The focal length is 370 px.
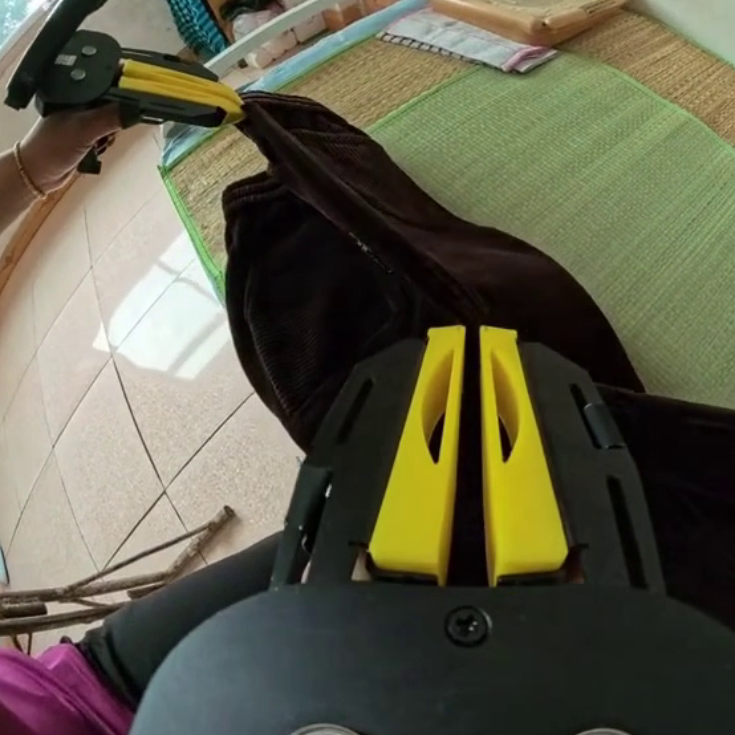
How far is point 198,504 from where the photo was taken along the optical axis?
1.342 m

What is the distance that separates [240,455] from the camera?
1.319 metres

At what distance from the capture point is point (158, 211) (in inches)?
75.16

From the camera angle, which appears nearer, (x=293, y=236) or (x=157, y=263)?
(x=293, y=236)

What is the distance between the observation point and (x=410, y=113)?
62.6 cm

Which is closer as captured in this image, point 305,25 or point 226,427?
point 226,427

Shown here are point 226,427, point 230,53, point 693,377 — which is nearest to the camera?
point 693,377

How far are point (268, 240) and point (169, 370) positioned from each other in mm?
1239

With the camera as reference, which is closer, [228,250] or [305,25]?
[228,250]

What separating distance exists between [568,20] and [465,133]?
1.289 ft

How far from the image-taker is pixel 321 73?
752 mm

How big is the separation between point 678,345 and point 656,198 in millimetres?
256

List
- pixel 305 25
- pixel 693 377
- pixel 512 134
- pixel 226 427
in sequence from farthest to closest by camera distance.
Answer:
1. pixel 305 25
2. pixel 226 427
3. pixel 512 134
4. pixel 693 377

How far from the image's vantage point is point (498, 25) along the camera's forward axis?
0.573m

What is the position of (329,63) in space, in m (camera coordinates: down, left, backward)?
(-0.747, 0.144, -0.757)

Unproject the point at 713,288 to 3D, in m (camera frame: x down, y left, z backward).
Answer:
(-0.112, -0.495, -0.373)

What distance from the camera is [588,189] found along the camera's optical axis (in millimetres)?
474

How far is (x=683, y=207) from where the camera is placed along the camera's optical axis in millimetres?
409

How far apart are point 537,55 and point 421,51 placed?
0.903ft

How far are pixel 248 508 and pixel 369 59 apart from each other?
1.392 metres

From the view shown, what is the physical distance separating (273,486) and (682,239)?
1306mm

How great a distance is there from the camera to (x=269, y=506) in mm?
1239

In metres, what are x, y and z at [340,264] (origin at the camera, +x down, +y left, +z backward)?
(-0.141, 0.041, -0.512)
